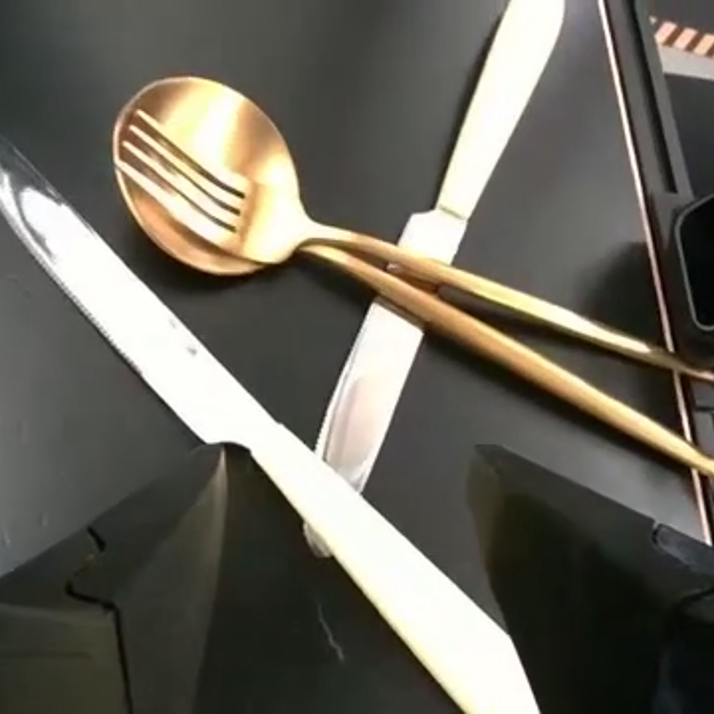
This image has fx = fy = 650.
Input: Turning the image 90 degrees clockwise, in which half would the gold fork located at column 227, row 199 land, top or bottom?
Output: top
Input: Moving the gold spoon located at column 207, row 147 the least distance sideways to touch a side border, which border, right or left, would it touch?
Output: left
